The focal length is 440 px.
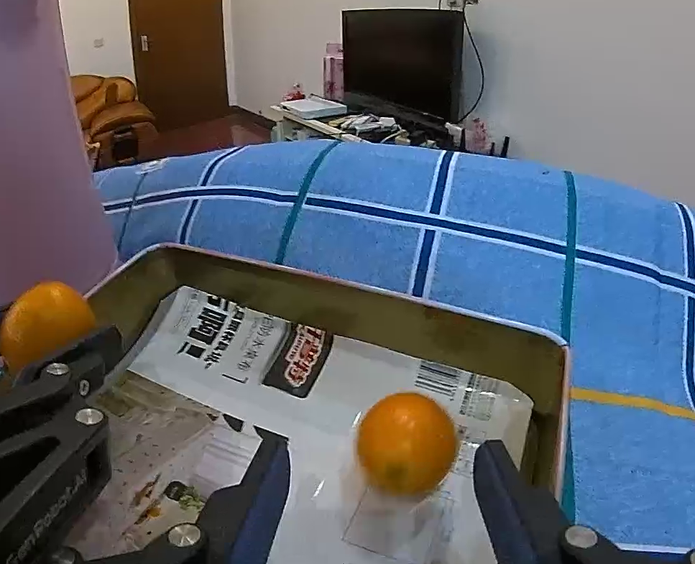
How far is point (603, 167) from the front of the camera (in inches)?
47.14

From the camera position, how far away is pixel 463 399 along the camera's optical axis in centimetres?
17.9

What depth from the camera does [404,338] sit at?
0.621 ft

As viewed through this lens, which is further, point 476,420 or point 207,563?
point 476,420

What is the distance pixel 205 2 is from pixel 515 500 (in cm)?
456.1

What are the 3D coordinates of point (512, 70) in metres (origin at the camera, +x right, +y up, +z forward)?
(0.568, 0.777, 1.381)

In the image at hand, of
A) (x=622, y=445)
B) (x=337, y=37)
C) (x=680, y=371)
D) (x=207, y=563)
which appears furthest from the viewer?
(x=337, y=37)

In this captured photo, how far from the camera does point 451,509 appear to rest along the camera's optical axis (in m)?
0.140

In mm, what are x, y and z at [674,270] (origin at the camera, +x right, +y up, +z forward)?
(185, 13, 202)

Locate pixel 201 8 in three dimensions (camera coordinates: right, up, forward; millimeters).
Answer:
(-1411, 2637, 3459)

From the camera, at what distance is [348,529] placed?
0.136 m

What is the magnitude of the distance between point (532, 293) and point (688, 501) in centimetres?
12.9

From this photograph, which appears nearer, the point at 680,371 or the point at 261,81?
the point at 680,371

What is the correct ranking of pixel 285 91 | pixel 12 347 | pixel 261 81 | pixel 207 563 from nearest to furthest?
pixel 207 563 < pixel 12 347 < pixel 285 91 < pixel 261 81

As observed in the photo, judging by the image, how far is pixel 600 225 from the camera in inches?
8.73

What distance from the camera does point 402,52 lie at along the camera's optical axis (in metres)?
1.638

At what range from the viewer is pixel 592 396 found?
17.8 centimetres

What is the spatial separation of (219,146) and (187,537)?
3586 mm

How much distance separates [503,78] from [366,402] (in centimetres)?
158.3

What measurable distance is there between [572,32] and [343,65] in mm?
1171

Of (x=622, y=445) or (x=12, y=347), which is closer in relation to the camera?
(x=12, y=347)

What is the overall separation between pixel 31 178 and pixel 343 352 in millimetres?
195

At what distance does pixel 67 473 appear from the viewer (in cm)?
7.3
